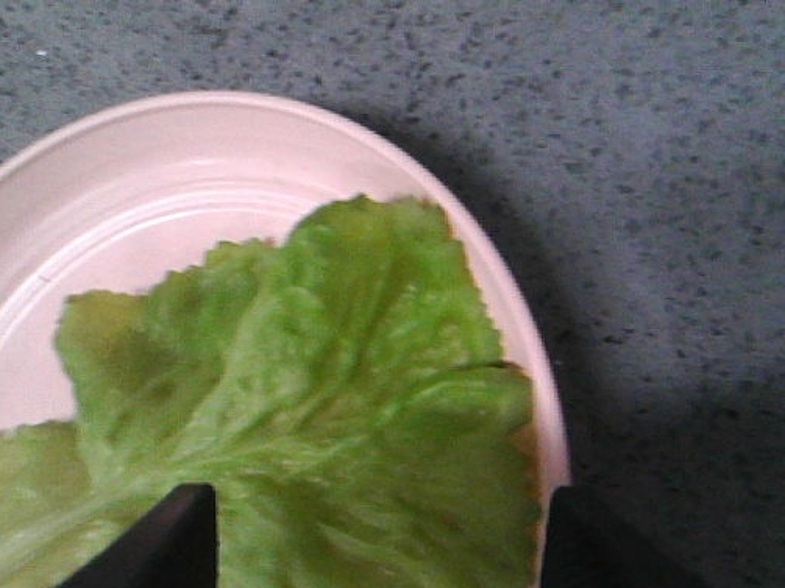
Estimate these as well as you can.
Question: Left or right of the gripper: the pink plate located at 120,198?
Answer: The pink plate located at 120,198? left.

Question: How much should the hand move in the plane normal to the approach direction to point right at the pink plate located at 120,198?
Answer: Shift 6.9 centimeters to the left and 3.5 centimeters up.

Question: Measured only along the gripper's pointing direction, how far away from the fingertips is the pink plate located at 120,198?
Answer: About 10.4 centimeters, forward only.

